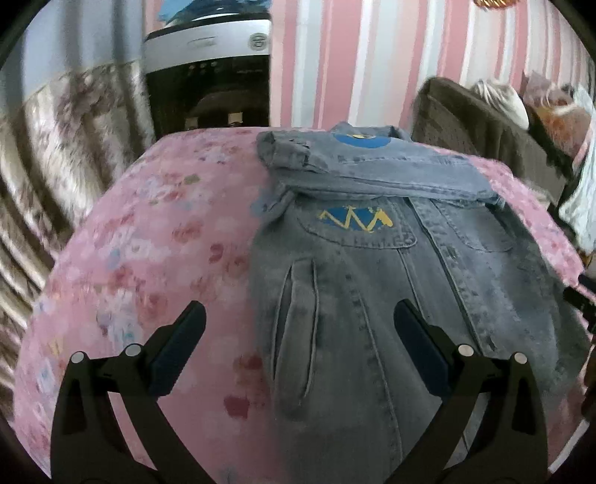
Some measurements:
**Question:** between the spot at pixel (313, 272) and the spot at pixel (282, 62) which is further from camera
**Answer:** spot at pixel (282, 62)

**Question:** Depth check: which is nearer the camera, the spot at pixel (351, 303) or the spot at pixel (142, 223)?
**Answer:** spot at pixel (351, 303)

**Question:** Tell which is farther away: the spot at pixel (405, 145) or the spot at pixel (250, 221).
**Answer:** spot at pixel (405, 145)

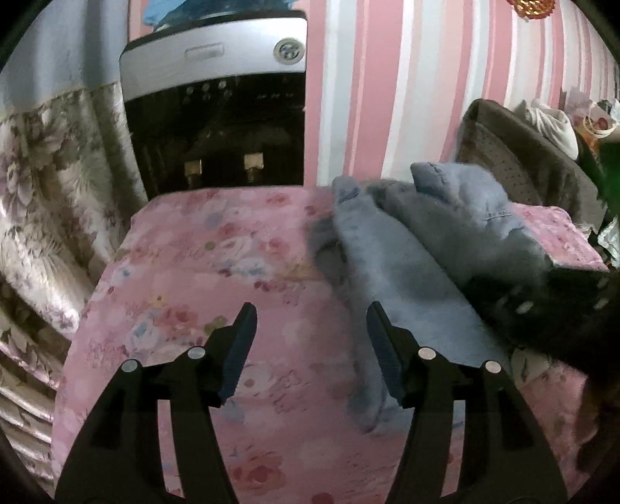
**Question:** between the spot at pixel (181, 230) and the spot at pixel (188, 185) which is further from camera
**Answer:** spot at pixel (188, 185)

**Question:** Depth check: which is nearer the camera, the spot at pixel (293, 137) or the spot at pixel (467, 194)?
**Answer:** spot at pixel (467, 194)

**Question:** Tell which is farther away: the spot at pixel (441, 426) or the spot at pixel (391, 290).
**Answer:** spot at pixel (391, 290)

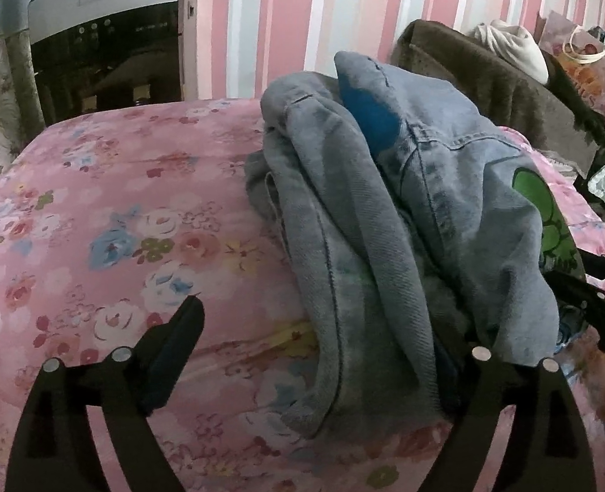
**Question:** between the spot at pixel (429, 57) and the spot at pixel (193, 303) which is further from camera
**Answer:** spot at pixel (429, 57)

**Question:** Depth check: which is nearer the camera, the spot at pixel (425, 66) or the spot at pixel (274, 376)?
**Answer:** spot at pixel (274, 376)

**Question:** Tell which is farther away: the spot at pixel (439, 58) or the spot at pixel (148, 246).
**Answer:** spot at pixel (439, 58)

